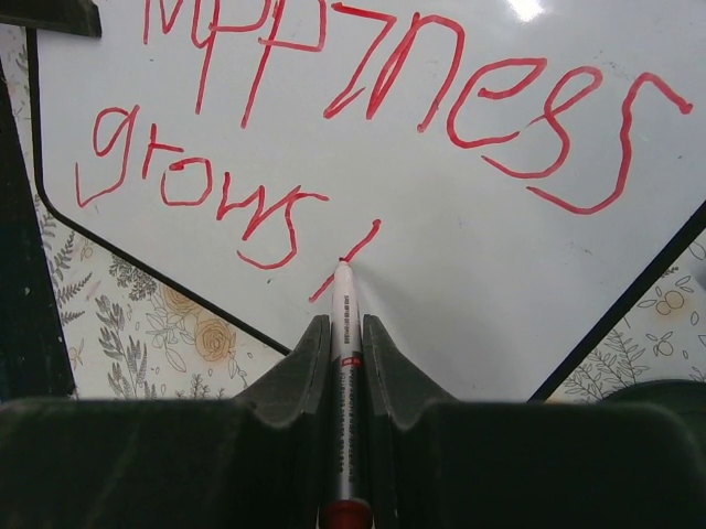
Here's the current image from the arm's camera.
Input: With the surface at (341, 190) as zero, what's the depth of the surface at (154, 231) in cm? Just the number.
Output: 4.8
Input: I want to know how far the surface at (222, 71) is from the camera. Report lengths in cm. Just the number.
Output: 18.2
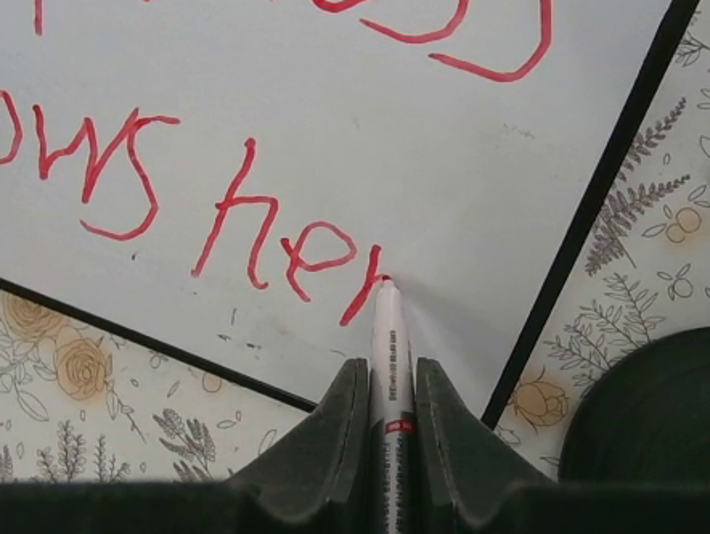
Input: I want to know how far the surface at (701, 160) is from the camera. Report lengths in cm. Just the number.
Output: 21.7
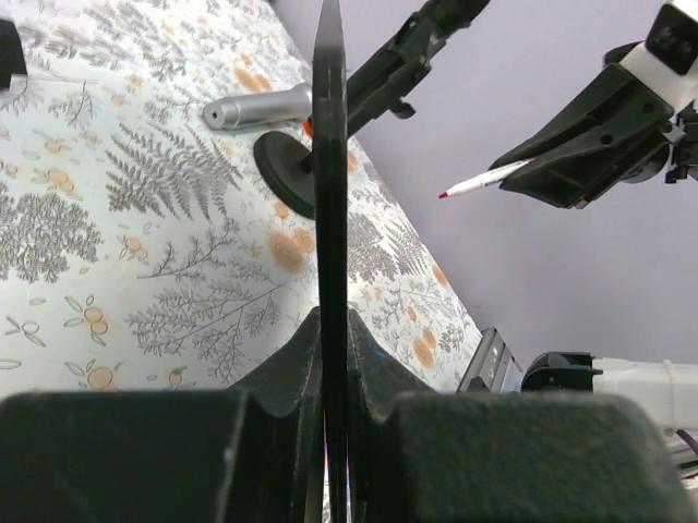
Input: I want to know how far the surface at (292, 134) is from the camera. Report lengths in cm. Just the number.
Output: 55.1
